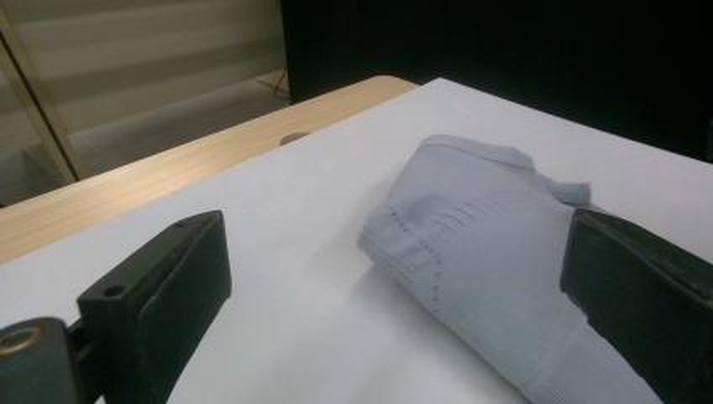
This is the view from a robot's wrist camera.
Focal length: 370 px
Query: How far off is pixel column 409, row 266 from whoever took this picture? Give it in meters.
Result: 0.197m
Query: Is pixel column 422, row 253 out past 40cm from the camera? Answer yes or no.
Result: no
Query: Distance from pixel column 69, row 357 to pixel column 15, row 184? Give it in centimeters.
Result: 171.9cm
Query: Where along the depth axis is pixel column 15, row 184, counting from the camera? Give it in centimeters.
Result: 129.7cm
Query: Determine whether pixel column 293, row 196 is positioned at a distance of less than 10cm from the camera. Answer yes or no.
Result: no
